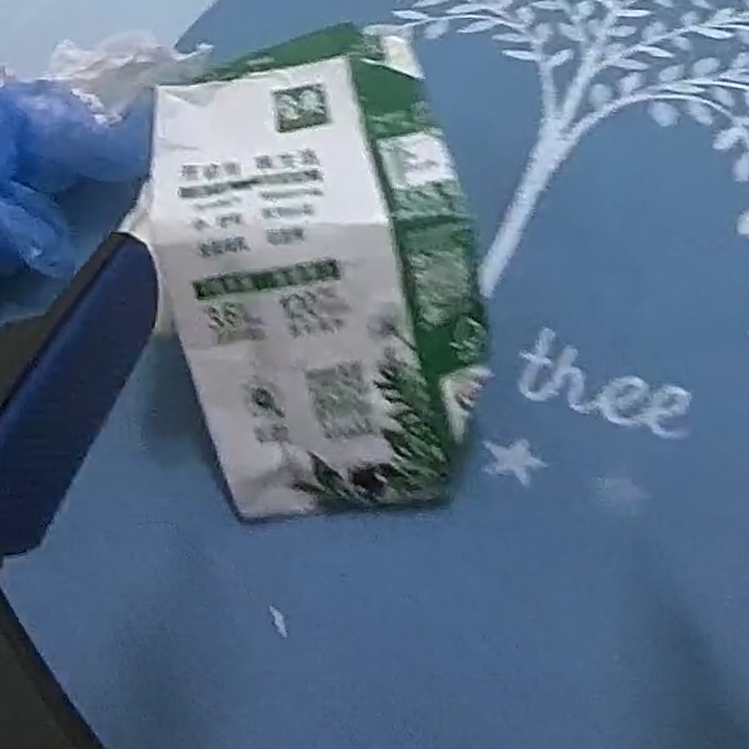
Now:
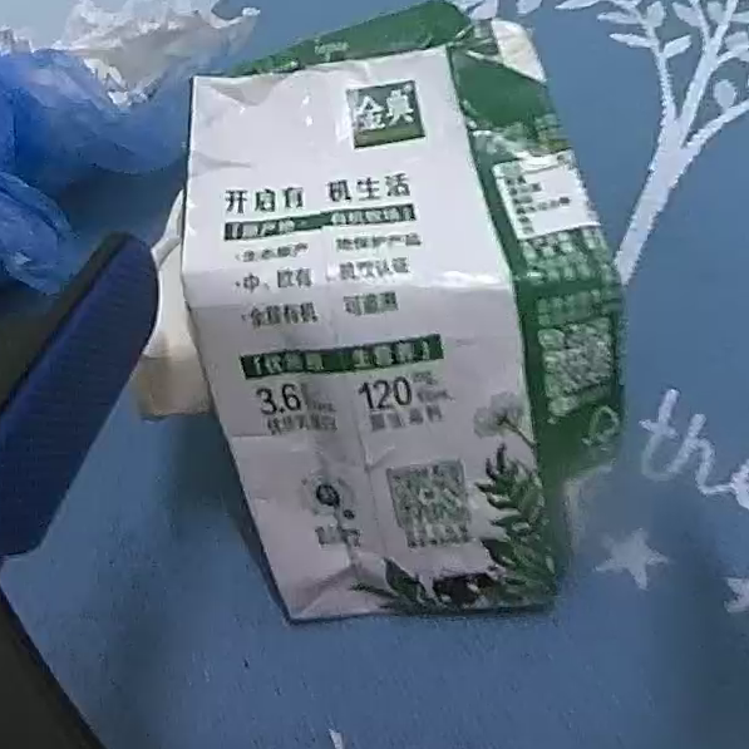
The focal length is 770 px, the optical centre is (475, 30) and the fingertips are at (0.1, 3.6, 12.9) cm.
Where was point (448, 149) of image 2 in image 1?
[346, 130]
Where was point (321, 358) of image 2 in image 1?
[251, 279]
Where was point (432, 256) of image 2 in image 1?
[331, 203]
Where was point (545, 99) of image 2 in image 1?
[420, 91]
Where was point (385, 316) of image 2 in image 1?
[296, 246]
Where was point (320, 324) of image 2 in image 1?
[250, 253]
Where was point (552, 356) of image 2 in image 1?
[421, 274]
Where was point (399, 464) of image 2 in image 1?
[314, 366]
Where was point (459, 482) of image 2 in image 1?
[360, 379]
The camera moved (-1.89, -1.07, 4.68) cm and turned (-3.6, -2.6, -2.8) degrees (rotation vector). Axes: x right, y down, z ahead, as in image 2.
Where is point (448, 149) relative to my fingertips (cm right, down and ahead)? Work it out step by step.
Match in image 1: (346, 130)
Lens distortion: small
With the camera's turn undone = (346, 130) rotated by (3.6, 2.6, 2.8) degrees = (379, 75)
Shift in y = 75 - 149 = -74 px
Pixels from centre = 75 - 30 = 45 px
Depth = (focal length × move down - pixels from centre × move ahead) / shift = (770 × (-1.07) - 45 × 4.68) / (-74) = (-823.9 - 210.6) / (-74) = -1034.5 / (-74) = 14.0 cm
Right of the camera = (x - centre x) × depth / focal length = (448 - 475) × 14.0 / 770 = -0.5 cm
Down from the camera = (y - centre y) × depth / focal length = (149 - 30) × 14.0 / 770 = 2.2 cm
Offset = (right, down, depth) - fingertips = (-0.5, 2.2, 14.0) - (0.1, 3.6, 12.9) = (-0.6, -1.4, 1.1) cm
Between the fingers? no
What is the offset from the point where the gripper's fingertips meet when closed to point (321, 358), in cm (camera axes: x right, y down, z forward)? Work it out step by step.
Match in image 1: (251, 279)
Lens distortion: noticeable, but triangulation still works here
With the camera's turn undone = (251, 279) rotated by (3.6, 2.6, 2.8) degrees = (282, 214)
Shift in y = 214 - 358 = -144 px
Pixels from centre = 214 - 30 = 184 px
Depth = (focal length × move down - pixels from centre × move ahead) / shift = (770 × (-1.07) - 184 × 4.68) / (-144) = (-823.9 - 861.12) / (-144) = -1685.02 / (-144) = 11.7 cm
Right of the camera ≈ -2.5 cm
Down from the camera ≈ 5.4 cm
Offset = (right, down, depth) - fingertips = (-2.5, 5.4, 11.7) - (0.1, 3.6, 12.9) = (-2.6, 1.8, -1.2) cm
Between the fingers? maybe
